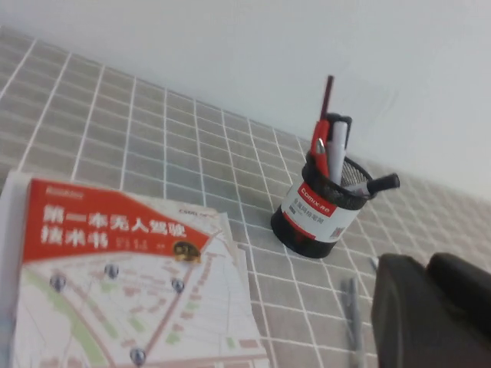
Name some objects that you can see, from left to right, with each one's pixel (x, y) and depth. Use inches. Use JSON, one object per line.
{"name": "red and white book", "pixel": [90, 276], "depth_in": 13.3}
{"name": "black mesh pen holder", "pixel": [316, 211], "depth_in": 19.9}
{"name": "pen", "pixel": [321, 158], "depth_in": 19.5}
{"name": "pen", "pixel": [336, 147], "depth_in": 19.7}
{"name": "pen", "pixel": [358, 346], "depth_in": 17.8}
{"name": "pen", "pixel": [371, 187], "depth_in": 19.6}

